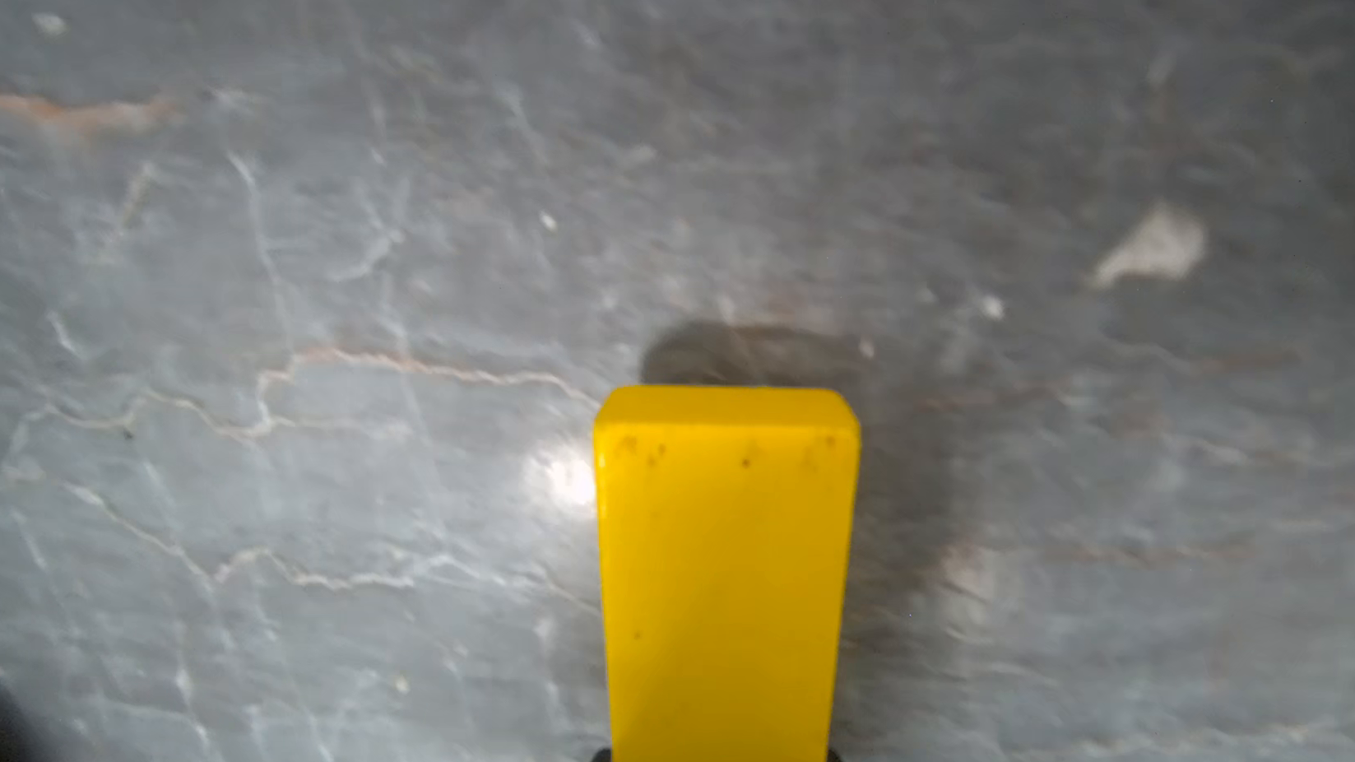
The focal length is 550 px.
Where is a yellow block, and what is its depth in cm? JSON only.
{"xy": [725, 467], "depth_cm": 6.1}
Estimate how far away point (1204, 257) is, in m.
0.06
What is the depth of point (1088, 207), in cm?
6.4
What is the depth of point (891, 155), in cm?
6.4
